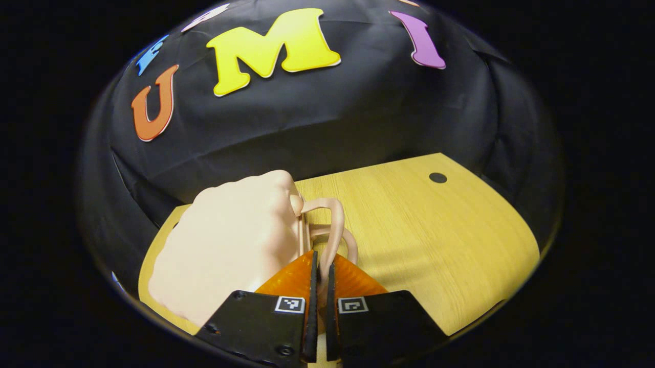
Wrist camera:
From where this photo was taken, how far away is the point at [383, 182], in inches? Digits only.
17.1
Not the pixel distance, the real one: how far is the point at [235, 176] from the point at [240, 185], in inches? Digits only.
11.4
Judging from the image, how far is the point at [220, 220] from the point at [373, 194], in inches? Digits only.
13.6
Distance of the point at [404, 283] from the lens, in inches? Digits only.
7.7
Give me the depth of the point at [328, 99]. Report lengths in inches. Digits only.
13.7
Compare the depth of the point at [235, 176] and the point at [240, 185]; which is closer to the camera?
point at [240, 185]
